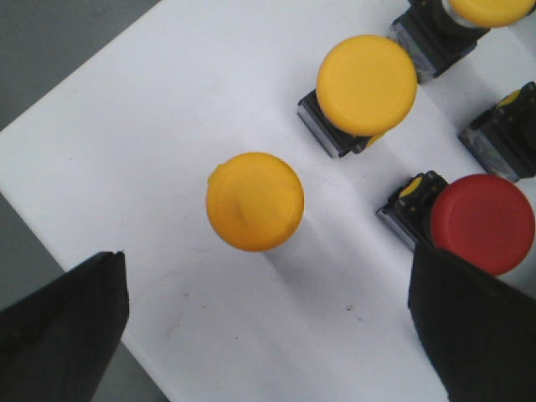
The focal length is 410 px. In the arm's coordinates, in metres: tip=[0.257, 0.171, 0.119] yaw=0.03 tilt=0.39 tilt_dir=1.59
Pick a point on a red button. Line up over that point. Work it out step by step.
Red button: at (482, 217)
Going straight down, the gripper lands at: (261, 249)
Error right in the picture ≈ 0.081 m
Error up in the picture ≈ 0.026 m
Picture right, in the arm's axes = (cos(yaw), sin(yaw)) = (cos(0.03), sin(0.03)) = (1.000, 0.030)
Picture up, in the arm's axes = (-sin(yaw), cos(yaw)) = (-0.030, 1.000)
Move = error right × picture right + error up × picture up = 0.081 × (1.000, 0.030) + 0.026 × (-0.030, 1.000) = (0.080, 0.028) m
New position = tip + move = (0.257, 0.171) + (0.080, 0.028) = (0.337, 0.199) m
Distance to move = √(0.080² + 0.028²) = 0.085 m
Lined up already (within 0.02 m)? 0.085 ≥ 0.02, so no
